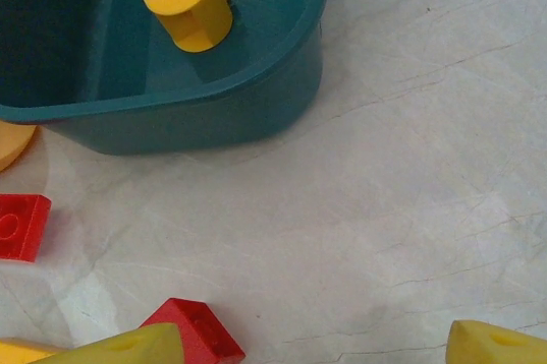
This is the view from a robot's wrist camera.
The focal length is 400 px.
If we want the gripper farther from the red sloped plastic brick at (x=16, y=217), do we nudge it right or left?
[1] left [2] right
2
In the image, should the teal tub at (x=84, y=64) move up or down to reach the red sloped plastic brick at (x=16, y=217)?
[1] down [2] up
1
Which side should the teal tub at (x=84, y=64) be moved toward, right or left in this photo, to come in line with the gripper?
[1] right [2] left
1
